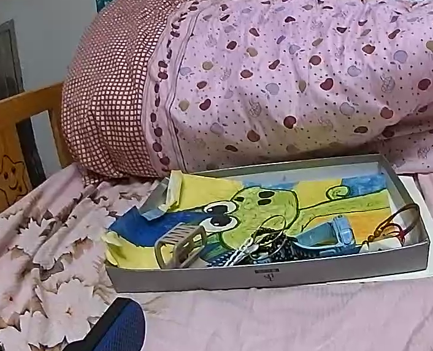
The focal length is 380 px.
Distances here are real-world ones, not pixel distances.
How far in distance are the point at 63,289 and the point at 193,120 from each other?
313 millimetres

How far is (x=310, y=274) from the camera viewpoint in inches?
13.74

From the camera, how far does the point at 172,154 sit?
626mm

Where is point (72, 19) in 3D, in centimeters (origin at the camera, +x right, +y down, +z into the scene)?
(-61.3, -62.0, 136.4)

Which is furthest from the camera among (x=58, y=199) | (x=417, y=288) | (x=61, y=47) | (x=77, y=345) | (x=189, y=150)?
(x=61, y=47)

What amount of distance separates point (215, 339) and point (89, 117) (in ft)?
1.65

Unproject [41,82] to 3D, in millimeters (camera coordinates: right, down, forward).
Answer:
(-781, -402, 1496)

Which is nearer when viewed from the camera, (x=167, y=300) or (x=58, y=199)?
(x=167, y=300)

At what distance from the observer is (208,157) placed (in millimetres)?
607

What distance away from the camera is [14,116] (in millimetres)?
705

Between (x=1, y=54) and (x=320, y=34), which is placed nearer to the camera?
(x=320, y=34)

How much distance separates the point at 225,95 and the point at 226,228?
0.667ft

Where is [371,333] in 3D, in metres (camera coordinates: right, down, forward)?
(0.123, 0.130, 0.270)

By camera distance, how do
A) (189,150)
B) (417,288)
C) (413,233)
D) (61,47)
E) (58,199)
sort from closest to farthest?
(417,288), (413,233), (189,150), (58,199), (61,47)

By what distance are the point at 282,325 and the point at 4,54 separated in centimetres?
174.0

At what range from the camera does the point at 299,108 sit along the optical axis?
0.52 m

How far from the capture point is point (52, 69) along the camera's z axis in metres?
1.46

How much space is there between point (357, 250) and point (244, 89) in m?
0.30

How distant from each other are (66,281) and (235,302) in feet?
0.77

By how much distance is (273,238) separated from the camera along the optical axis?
1.320ft

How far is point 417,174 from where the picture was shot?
52.6 cm

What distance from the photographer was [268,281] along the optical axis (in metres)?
0.36

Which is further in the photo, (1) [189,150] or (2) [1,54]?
(2) [1,54]
